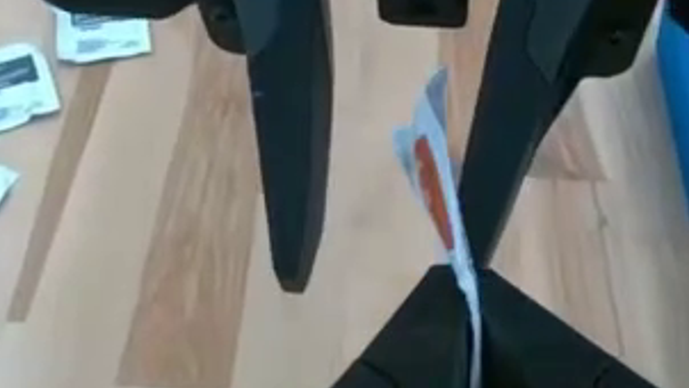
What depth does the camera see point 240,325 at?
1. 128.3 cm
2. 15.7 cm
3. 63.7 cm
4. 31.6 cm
4
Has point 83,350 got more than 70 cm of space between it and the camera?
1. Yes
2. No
2
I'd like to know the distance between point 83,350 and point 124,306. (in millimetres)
23 mm
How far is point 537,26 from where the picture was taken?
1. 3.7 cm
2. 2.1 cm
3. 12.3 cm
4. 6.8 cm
3
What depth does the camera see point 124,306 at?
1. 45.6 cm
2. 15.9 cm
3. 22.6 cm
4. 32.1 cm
4
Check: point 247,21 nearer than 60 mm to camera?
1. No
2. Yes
1
